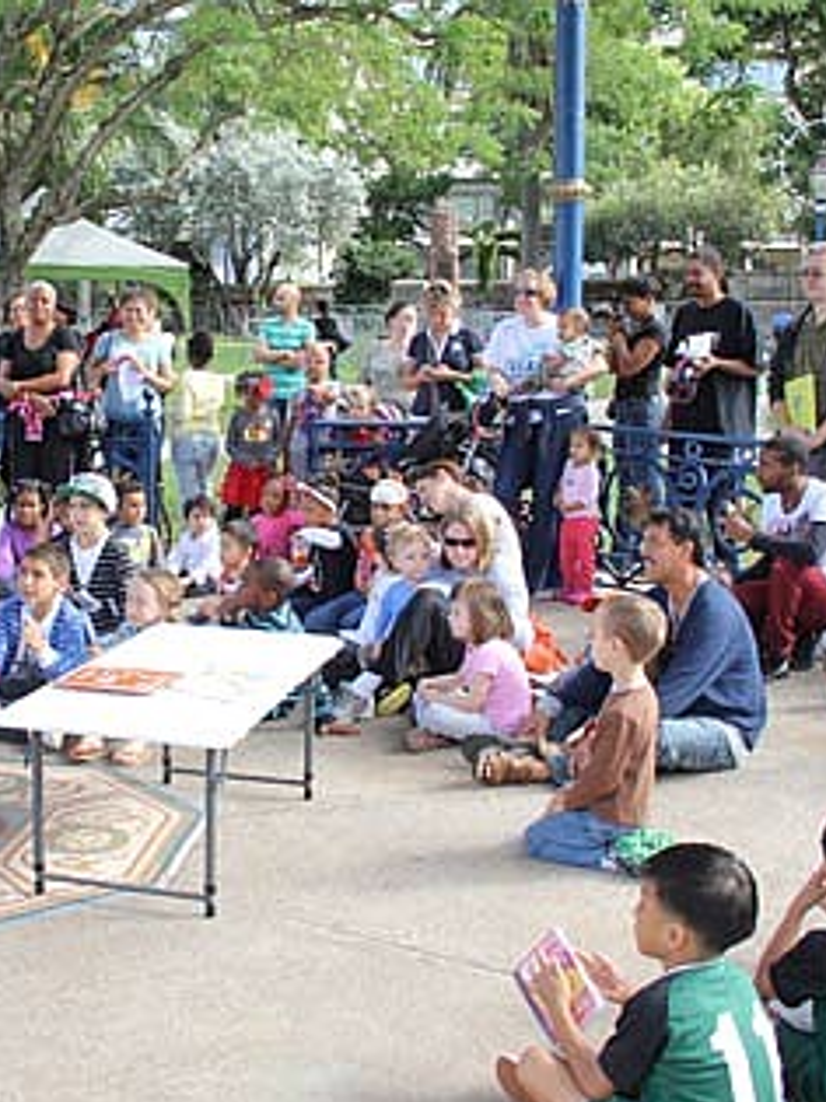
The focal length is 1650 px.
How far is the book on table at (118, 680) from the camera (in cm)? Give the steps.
Edge pixels: (65, 676), (172, 685)
Actual size ≈ 32.1 cm
Size in pixels = sqrt((172 - 65)^2 + (685 - 676)^2) = 107 px
Depth = focal length * actual size / size in pixels = 1650 * 32.1 / 107 = 495.0 cm
